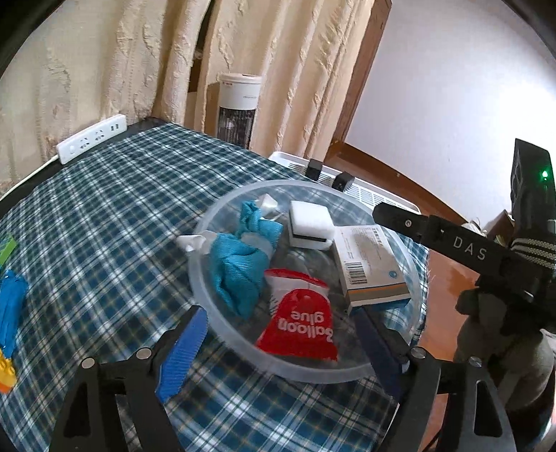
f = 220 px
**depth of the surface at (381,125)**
The camera is 207.4 cm from the surface at (381,125).

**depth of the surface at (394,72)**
The camera is 166.4 cm from the surface at (394,72).

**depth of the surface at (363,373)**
The camera is 11.8 cm from the surface at (363,373).

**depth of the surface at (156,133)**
The camera is 40.2 cm from the surface at (156,133).

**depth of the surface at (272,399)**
The camera is 12.3 cm from the surface at (272,399).

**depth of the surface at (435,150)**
The camera is 183.9 cm from the surface at (435,150).

